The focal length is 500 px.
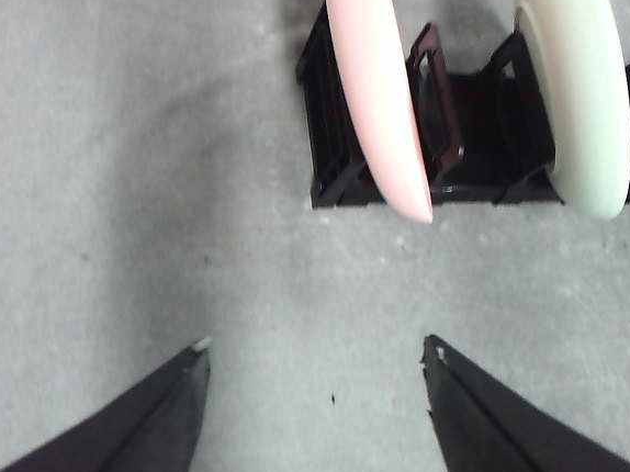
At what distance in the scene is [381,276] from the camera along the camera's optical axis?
36.2cm

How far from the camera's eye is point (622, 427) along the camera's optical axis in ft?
1.25

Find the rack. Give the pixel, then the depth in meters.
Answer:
(337, 134), 0.318 meters

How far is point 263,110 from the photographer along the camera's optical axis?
376mm

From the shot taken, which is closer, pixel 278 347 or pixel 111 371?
pixel 111 371

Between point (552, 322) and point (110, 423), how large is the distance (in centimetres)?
37.7

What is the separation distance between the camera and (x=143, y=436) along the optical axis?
86 millimetres

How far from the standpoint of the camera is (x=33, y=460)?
2.97 inches

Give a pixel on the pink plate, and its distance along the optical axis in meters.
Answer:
(375,91), 0.234 meters

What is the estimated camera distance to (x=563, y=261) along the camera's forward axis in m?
0.41

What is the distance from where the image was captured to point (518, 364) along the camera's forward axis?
1.216 feet

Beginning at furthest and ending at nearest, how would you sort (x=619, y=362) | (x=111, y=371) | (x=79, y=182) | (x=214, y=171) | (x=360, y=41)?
1. (x=619, y=362)
2. (x=214, y=171)
3. (x=79, y=182)
4. (x=111, y=371)
5. (x=360, y=41)

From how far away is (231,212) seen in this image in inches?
13.58

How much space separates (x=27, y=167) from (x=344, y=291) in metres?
0.22

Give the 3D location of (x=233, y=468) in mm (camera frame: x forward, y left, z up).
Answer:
(298, 48, -138)

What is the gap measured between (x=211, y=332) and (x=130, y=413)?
0.23 m

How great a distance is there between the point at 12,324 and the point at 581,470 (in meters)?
0.30

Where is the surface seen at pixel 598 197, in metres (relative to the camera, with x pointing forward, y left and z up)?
(0.307, -0.175, 0.024)

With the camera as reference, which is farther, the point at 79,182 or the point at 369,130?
the point at 79,182
